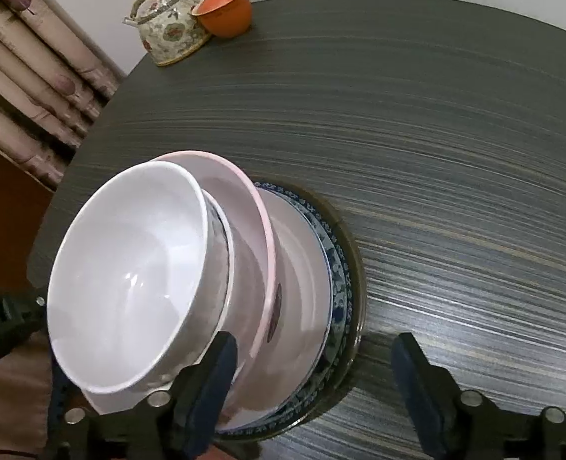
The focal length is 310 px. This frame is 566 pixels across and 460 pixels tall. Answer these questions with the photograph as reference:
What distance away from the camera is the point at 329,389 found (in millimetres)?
161

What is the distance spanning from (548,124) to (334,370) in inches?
11.10

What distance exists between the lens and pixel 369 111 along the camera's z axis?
10.07 inches

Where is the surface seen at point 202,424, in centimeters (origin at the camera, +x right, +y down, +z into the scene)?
(-2.4, 5.4, 7.2)

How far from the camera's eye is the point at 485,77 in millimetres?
231

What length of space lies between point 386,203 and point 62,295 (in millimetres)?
225

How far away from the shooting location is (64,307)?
0.462ft

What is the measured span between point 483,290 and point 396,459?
0.127 meters

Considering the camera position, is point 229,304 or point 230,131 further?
point 230,131

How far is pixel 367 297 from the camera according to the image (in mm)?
196

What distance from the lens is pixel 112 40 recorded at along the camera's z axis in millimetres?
637

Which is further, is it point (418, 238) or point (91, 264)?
point (418, 238)

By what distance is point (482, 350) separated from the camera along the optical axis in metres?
0.155

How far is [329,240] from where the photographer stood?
0.191 metres

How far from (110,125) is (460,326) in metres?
0.529

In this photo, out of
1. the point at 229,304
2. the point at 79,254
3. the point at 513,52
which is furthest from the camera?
the point at 513,52

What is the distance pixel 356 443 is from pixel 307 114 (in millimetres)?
275

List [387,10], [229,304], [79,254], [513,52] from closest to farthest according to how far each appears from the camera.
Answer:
[229,304] → [79,254] → [513,52] → [387,10]

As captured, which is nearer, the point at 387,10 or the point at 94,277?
the point at 94,277

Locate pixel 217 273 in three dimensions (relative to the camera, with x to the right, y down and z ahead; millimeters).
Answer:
(-25, 16, 115)

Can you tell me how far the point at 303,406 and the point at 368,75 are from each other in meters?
0.295

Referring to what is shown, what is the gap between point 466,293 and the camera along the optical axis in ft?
0.568

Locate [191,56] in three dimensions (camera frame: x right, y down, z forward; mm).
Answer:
(-151, -276, 418)
